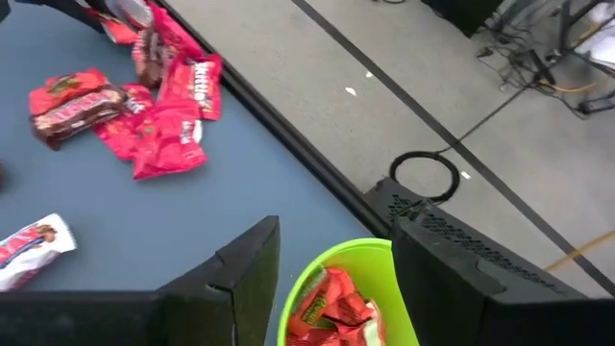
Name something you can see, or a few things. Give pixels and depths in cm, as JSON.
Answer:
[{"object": "lime green round basket", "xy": [352, 296], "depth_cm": 29.1}]

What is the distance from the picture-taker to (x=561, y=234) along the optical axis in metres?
1.581

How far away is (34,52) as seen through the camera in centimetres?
34.7

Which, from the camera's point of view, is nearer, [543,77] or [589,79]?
[543,77]

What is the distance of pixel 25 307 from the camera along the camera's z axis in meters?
0.034

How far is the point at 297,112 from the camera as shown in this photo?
4.724 feet

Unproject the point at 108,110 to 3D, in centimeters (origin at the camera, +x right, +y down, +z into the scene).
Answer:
(-21.3, -6.9, 32.6)

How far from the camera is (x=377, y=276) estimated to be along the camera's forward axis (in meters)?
0.285

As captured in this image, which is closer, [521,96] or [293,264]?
[293,264]

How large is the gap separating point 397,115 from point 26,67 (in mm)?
1485

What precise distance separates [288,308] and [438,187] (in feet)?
4.542

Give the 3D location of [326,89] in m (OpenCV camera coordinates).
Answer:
(0.083, -0.421, 1.539)

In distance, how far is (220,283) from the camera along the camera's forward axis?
6.0 cm

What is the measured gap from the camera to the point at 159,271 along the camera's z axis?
0.295 m

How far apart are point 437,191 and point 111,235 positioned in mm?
1381

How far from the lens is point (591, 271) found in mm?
1536

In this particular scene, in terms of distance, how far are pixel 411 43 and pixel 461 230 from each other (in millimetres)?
1470

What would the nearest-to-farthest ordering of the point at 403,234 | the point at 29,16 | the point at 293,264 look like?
1. the point at 403,234
2. the point at 293,264
3. the point at 29,16
